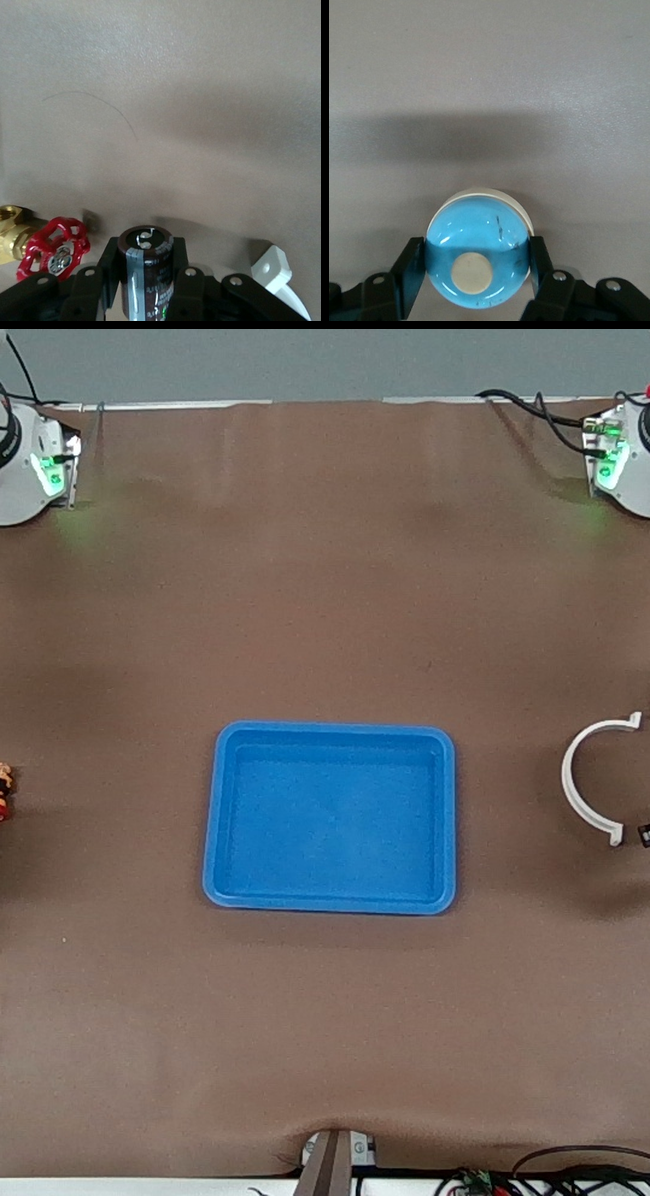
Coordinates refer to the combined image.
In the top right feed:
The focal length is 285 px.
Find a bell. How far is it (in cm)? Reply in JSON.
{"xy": [476, 254], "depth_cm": 13.4}
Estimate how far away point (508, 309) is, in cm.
17.1
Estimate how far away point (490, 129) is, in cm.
16.6
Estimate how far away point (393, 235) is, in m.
0.173
